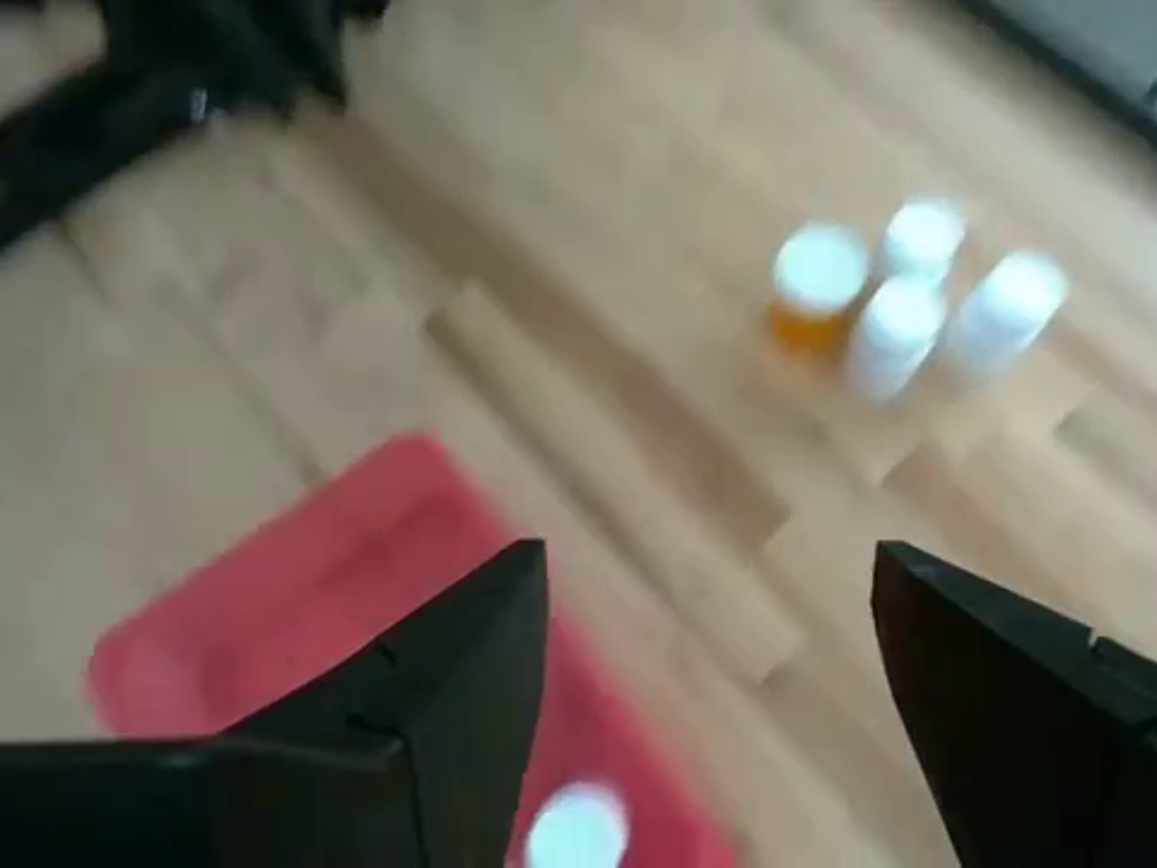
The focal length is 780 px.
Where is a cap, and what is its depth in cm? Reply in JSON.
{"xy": [823, 254], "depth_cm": 39.5}
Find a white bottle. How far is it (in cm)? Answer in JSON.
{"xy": [1011, 305], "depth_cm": 37.8}
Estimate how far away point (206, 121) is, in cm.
52.1
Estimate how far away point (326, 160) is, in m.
0.51
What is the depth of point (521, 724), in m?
0.09
